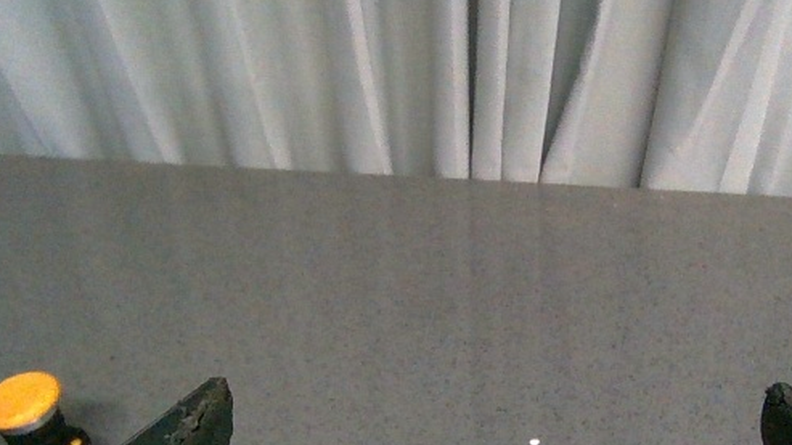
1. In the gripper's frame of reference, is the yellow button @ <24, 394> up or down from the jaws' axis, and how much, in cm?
15.8 cm down
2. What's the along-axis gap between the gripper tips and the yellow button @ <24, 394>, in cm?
17.3 cm
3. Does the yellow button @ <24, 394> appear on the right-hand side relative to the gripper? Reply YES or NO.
NO
